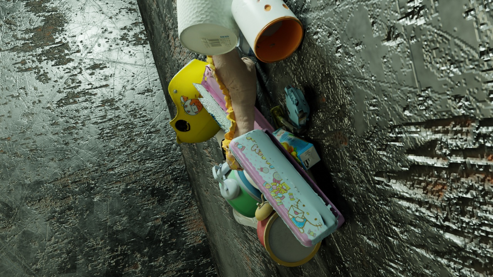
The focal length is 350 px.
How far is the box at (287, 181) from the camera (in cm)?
59.3
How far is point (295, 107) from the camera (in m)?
0.587
